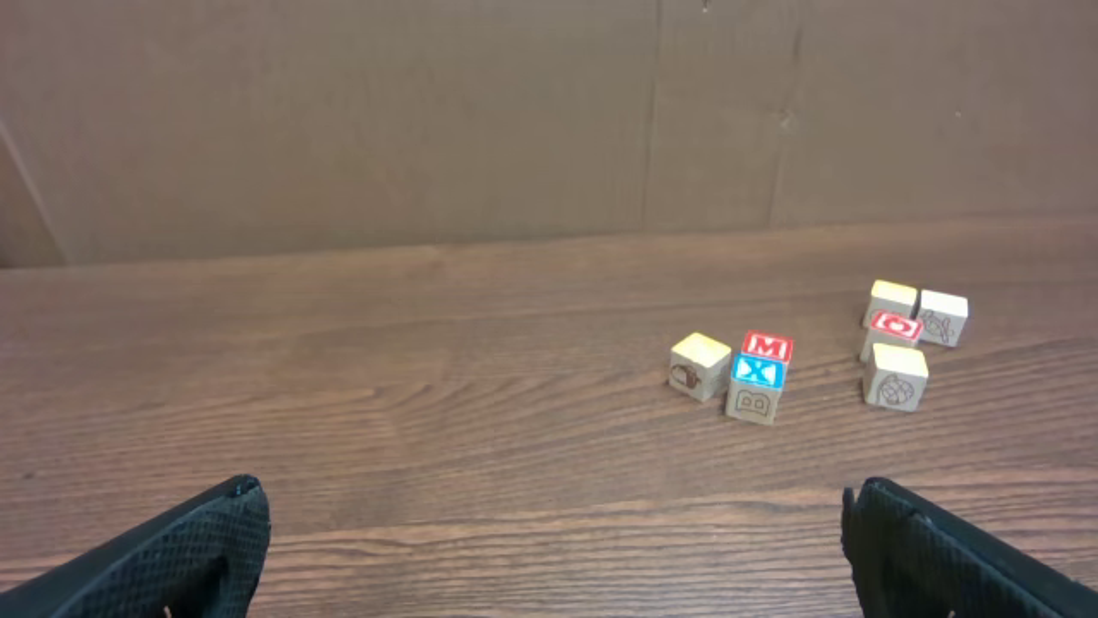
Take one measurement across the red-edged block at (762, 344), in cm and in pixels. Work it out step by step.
Actual size ≈ 3.0 cm
Endpoints: (745, 340), (792, 352)
Size in pixels = √((792 - 745)² + (352 - 340)²) = 49 px
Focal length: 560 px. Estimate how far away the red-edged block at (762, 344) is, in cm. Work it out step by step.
Distance = focal length · actual size / size in pixels = 560 · 3.0 / 49 = 34.3 cm
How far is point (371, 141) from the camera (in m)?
0.584
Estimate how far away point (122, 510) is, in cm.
30.3
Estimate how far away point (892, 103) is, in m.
0.593
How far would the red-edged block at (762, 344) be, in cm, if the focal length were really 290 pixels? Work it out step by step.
Distance = focal length · actual size / size in pixels = 290 · 3.0 / 49 = 17.8 cm
